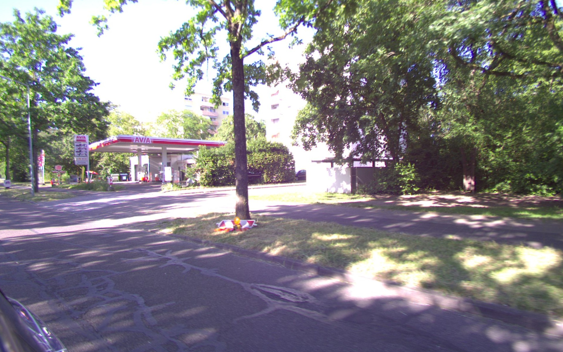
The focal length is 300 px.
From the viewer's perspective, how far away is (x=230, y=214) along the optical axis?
10.4m

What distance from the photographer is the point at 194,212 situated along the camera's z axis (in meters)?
12.3

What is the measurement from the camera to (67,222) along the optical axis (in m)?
11.0

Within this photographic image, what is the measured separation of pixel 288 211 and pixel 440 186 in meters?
12.0

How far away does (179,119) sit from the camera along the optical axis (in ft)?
252

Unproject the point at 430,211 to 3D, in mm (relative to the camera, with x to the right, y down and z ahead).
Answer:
(4785, 1122, 9895)

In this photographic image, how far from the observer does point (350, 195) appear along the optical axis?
56.4 ft

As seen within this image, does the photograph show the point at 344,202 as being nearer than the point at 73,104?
Yes

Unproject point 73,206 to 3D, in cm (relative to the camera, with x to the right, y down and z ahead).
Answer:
(-1181, 169, 1713)

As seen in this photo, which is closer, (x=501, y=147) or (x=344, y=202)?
(x=344, y=202)

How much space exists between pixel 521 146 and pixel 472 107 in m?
5.06

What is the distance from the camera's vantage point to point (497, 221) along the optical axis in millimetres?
7992

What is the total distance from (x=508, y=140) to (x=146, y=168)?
51.3 meters

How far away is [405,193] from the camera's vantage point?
618 inches

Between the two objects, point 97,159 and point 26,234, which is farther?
point 97,159

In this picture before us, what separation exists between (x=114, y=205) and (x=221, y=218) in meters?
10.2

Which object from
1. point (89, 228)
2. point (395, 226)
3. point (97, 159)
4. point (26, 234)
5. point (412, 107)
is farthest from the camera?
point (97, 159)

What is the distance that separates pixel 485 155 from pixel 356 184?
7885 mm

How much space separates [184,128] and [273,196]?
59.8 m

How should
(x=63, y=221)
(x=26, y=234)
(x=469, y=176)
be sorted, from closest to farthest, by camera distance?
(x=26, y=234), (x=63, y=221), (x=469, y=176)

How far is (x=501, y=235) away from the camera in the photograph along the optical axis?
6.49 metres

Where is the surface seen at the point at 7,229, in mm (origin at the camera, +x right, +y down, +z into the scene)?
(-8832, 1665, 9710)

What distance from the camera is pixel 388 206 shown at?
11.1m
